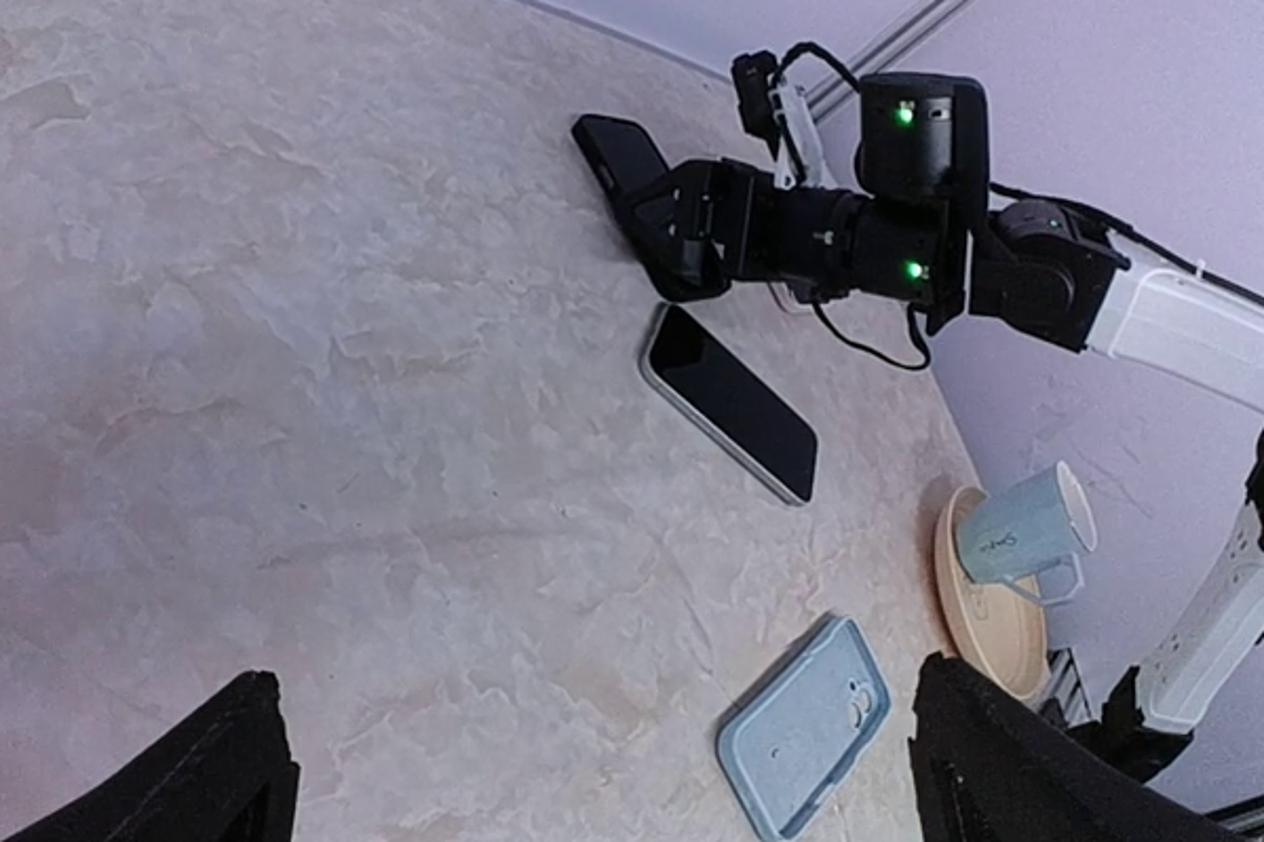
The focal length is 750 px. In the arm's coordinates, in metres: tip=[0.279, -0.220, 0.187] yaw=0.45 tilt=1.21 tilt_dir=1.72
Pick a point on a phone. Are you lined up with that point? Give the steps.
Phone: at (688, 368)
Going straight down, the gripper lands at: (266, 762)
Error right in the picture: about 0.206 m
Error up in the picture: about 0.246 m
Picture right, in the arm's axes = (cos(yaw), sin(yaw)) = (cos(0.45), sin(0.45)) = (0.900, 0.435)
Picture up, in the arm's axes = (-sin(yaw), cos(yaw)) = (-0.435, 0.900)
Move = error right * picture right + error up * picture up = 0.206 * (0.900, 0.435) + 0.246 * (-0.435, 0.900) = (0.078, 0.311) m
Goal = tip + move = (0.279, -0.220) + (0.078, 0.311) = (0.357, 0.091) m
Length of the move = sqrt(0.078^2 + 0.311^2) = 0.321 m
Lined up (within 0.02 m)? 0.321 >= 0.02, so no
